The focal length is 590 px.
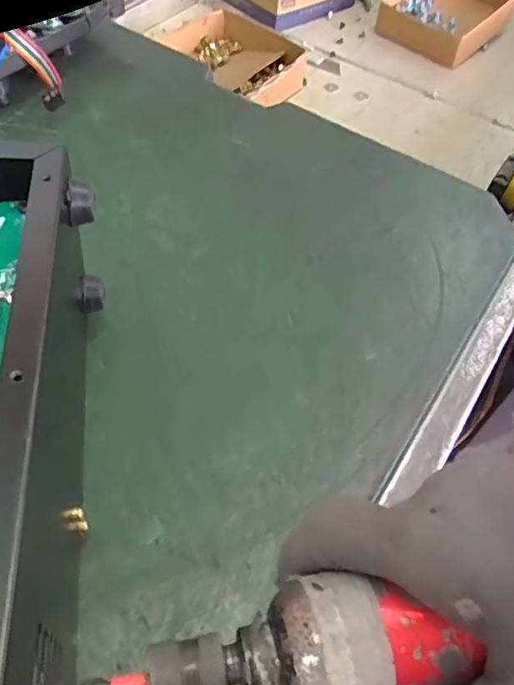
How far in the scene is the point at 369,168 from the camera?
0.50 meters

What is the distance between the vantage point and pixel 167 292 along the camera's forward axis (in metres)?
0.41

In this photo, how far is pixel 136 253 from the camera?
43.2 centimetres

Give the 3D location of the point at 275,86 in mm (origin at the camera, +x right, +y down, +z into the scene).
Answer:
(21, -293, 665)

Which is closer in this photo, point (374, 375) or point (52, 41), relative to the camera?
point (374, 375)

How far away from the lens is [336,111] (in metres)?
0.71

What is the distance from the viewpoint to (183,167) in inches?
19.09

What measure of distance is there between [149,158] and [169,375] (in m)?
0.21

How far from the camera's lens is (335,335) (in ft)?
1.33

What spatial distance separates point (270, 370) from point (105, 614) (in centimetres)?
16.8

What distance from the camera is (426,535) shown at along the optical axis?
0.17 m

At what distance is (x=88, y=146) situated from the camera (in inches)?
19.24

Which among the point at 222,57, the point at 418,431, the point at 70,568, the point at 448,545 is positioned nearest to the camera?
the point at 448,545

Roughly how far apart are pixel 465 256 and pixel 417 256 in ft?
0.13

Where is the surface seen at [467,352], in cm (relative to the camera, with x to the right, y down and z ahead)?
(14.7, 0.7, 41.0)

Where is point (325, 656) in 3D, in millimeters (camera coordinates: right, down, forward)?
(19, 88, 166)

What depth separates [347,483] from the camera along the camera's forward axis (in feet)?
1.11

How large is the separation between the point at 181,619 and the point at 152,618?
0.56 inches

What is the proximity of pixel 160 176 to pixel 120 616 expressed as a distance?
32.9 cm

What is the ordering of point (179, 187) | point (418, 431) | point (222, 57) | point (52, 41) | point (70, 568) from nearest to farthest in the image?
1. point (70, 568)
2. point (418, 431)
3. point (179, 187)
4. point (52, 41)
5. point (222, 57)

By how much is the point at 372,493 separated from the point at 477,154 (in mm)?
498

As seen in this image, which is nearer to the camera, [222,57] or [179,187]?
[179,187]

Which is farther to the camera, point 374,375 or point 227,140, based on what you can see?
point 227,140
